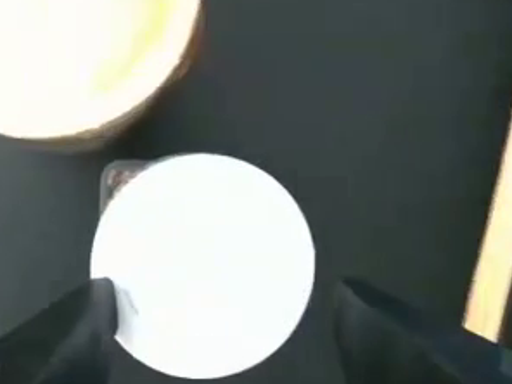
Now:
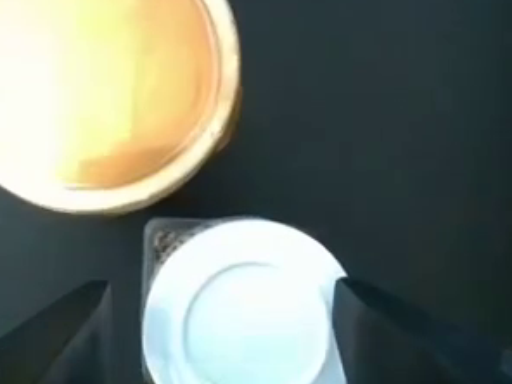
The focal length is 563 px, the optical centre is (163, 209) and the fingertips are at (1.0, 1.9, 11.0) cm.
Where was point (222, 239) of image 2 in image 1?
[178, 172]
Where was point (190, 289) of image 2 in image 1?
[146, 230]
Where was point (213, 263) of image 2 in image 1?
[167, 194]
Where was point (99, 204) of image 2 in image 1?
[55, 133]
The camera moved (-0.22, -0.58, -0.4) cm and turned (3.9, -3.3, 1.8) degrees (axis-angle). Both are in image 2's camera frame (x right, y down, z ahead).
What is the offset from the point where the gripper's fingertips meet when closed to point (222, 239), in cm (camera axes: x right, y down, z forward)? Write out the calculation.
Match in image 1: (178, 172)
Lens distortion: small
Without the rotation = (178, 172) rotated by (-3.9, 3.3, -1.8) degrees = (210, 209)
Parallax in y = 209 - 239 = -30 px
Pixels from centre = 209 - 209 = 0 px
Depth = (focal length * move down - pixels from centre * move ahead) / parallax = (563 * (-0.58) - 0 * (-0.4)) / (-30) = (-326.54 - 0) / (-30) = -326.54 / (-30) = 10.9 cm
Right of the camera = (x - centre x) * depth / focal length = (222 - 163) * 10.9 / 563 = 1.1 cm
Down from the camera = (y - centre y) * depth / focal length = (239 - 209) * 10.9 / 563 = 0.6 cm
From the fingertips = (right, down, depth) - fingertips = (1.1, 0.6, 10.9) - (1.0, 1.9, 11.0) = (0.1, -1.3, -0.1) cm
Would closing now pinch that exact spot? maybe
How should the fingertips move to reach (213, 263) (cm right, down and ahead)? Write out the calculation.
Match in image 1: (167, 194)
Lens distortion: small
Without the rotation = (167, 194) rotated by (-3.9, 3.3, -1.8) degrees = (200, 232)
Parallax in y = 232 - 263 = -31 px
Pixels from centre = 232 - 209 = 23 px
Depth = (focal length * move down - pixels from centre * move ahead) / parallax = (563 * (-0.58) - 23 * (-0.4)) / (-31) = (-326.54 - (-9.2)) / (-31) = -317.34 / (-31) = 10.2 cm
Right of the camera = (x - centre x) * depth / focal length = (213 - 163) * 10.2 / 563 = 0.9 cm
Down from the camera = (y - centre y) * depth / focal length = (263 - 209) * 10.2 / 563 = 1.0 cm
From the fingertips = (right, down, depth) - fingertips = (0.9, 1.0, 10.2) - (1.0, 1.9, 11.0) = (-0.1, -0.9, -0.8) cm
Would closing now pinch that exact spot? maybe
